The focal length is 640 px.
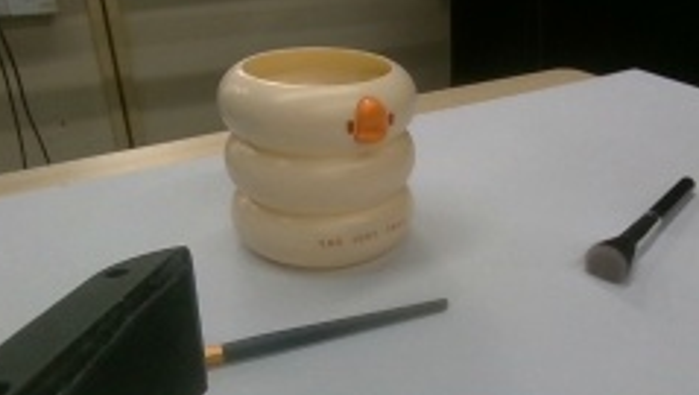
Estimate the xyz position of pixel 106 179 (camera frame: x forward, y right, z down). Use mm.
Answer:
(453, -161, -11)

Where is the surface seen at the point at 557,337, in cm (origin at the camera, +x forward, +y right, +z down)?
(28.5, 9.8, 6.6)

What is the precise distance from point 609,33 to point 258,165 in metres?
1.360

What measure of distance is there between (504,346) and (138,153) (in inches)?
14.86

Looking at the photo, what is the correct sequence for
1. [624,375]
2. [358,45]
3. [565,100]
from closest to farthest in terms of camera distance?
1. [624,375]
2. [565,100]
3. [358,45]

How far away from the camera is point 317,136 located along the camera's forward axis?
30.5 centimetres

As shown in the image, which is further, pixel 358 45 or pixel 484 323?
pixel 358 45

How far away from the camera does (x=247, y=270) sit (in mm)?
345

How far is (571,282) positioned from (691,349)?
71mm

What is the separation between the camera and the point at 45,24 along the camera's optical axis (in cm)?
138.9

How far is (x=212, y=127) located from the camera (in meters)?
1.686

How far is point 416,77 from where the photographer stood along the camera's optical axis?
2020 mm

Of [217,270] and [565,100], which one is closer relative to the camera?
[217,270]

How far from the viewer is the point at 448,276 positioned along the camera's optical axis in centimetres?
33.5

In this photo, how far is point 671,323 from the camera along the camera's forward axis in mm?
291

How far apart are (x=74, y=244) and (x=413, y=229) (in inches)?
7.53

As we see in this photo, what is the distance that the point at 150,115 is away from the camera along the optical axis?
1.593 meters

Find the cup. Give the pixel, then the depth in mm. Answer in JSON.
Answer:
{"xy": [317, 153], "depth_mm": 311}
